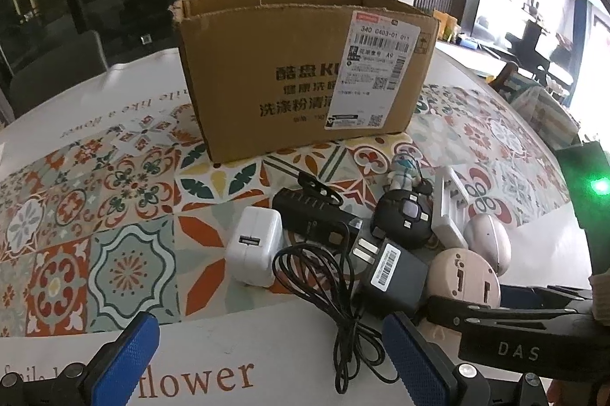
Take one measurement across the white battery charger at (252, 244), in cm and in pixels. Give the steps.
Actual size ≈ 3.1 cm
Opposite edges: (230, 240), (277, 250)
Size in the image = √((277 − 230)² + (250 − 240)²) = 48 px
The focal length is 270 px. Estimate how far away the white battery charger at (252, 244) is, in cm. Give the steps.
Depth = focal length × actual size ÷ size in the image = 270 × 3.1 ÷ 48 = 17.4 cm
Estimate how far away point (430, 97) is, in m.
0.338
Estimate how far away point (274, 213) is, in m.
0.179
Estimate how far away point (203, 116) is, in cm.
20.8
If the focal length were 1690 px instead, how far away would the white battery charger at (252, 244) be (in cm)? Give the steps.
Depth = focal length × actual size ÷ size in the image = 1690 × 3.1 ÷ 48 = 109.1 cm
